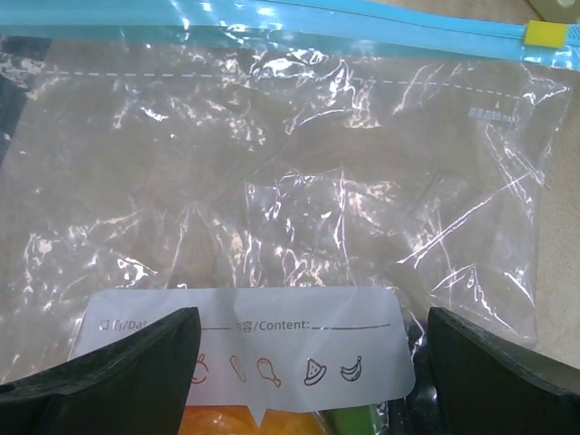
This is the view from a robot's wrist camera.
If the white label at (304, 350) should be pushed away from the teal-blue zip strip at (121, 2), do the fingers go on its left or right side in the camera image?
Left

If a cursor moved straight across the picture from right to left, would it pass the white label at (304, 350) before the teal-blue zip strip at (121, 2)?
Yes

